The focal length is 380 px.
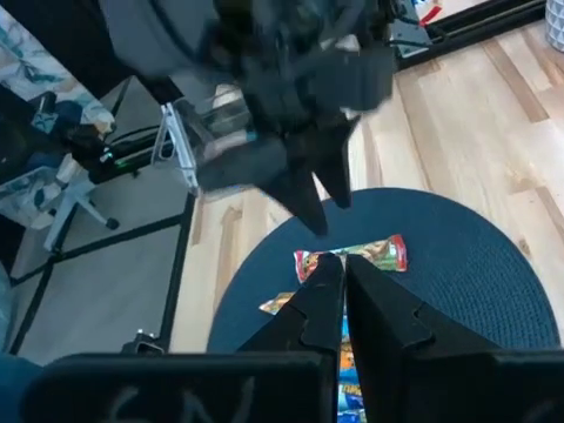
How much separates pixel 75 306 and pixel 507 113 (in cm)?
208.9

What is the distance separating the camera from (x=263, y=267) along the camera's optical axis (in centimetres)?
51.3

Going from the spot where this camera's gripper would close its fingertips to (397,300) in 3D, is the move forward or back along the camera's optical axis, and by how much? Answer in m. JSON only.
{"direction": "back", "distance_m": 0.033}

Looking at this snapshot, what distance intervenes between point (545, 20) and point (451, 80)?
0.169 metres

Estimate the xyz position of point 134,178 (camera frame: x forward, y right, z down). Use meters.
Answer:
(2.453, -0.907, -0.209)

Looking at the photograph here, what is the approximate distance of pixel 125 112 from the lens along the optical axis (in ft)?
10.231

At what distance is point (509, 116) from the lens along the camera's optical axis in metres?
0.476

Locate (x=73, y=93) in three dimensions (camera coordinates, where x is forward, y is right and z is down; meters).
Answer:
(2.961, -1.542, -0.879)

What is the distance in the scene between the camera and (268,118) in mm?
267

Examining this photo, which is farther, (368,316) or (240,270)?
(240,270)

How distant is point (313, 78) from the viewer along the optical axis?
10.08 inches

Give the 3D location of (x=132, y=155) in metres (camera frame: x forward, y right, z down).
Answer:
(0.828, -0.311, -0.117)

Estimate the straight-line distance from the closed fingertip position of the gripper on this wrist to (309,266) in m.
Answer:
0.350

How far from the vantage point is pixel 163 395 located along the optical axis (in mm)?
35

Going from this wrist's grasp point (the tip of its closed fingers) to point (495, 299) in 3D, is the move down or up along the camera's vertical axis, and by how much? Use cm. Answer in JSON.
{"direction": "down", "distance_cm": 6.9}

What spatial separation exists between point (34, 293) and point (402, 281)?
2366mm

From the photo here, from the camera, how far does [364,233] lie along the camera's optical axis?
18.59 inches

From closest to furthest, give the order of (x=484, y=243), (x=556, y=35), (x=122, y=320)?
(x=484, y=243) → (x=556, y=35) → (x=122, y=320)

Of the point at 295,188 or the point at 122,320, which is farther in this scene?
the point at 122,320

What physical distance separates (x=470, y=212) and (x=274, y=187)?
0.866 feet

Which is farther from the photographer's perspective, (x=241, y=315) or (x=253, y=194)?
(x=253, y=194)

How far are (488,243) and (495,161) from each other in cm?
11.8

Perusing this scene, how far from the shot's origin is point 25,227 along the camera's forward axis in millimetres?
2629

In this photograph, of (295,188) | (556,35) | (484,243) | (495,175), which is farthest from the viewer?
(556,35)

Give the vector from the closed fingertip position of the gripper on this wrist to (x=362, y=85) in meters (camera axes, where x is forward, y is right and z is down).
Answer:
(0.129, 0.031, -0.097)

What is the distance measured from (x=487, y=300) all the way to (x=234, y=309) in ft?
0.973

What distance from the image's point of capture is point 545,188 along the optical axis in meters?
0.401
